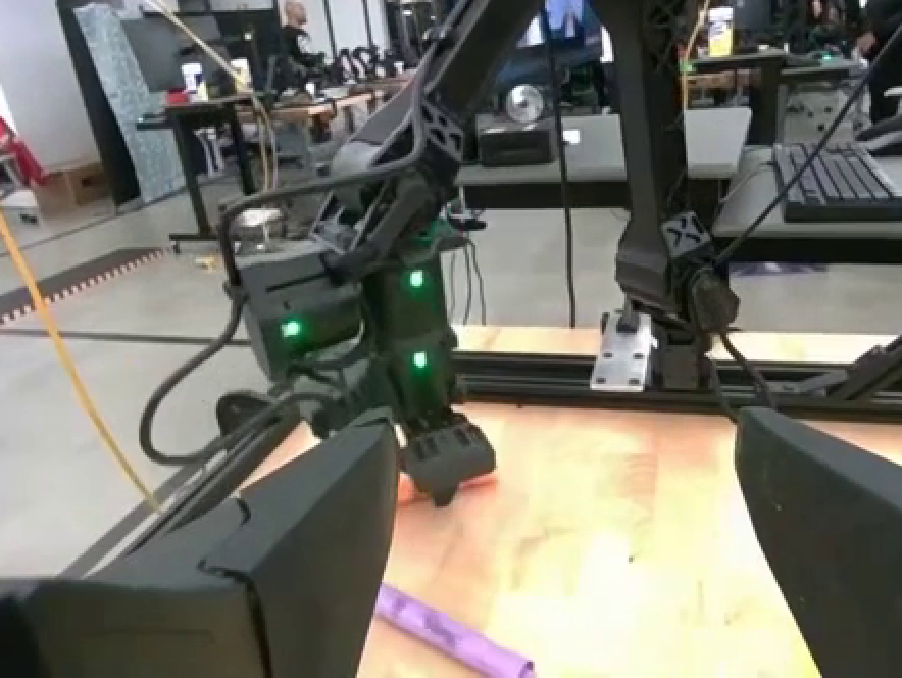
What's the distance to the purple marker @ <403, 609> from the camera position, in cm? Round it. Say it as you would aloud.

Forty-two centimetres.

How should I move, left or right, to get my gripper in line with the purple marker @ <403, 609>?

Left.

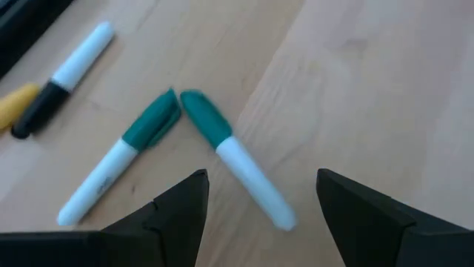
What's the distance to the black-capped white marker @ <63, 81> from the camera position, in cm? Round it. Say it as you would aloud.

Fifteen centimetres.

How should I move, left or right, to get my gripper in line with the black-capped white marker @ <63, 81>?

Left.

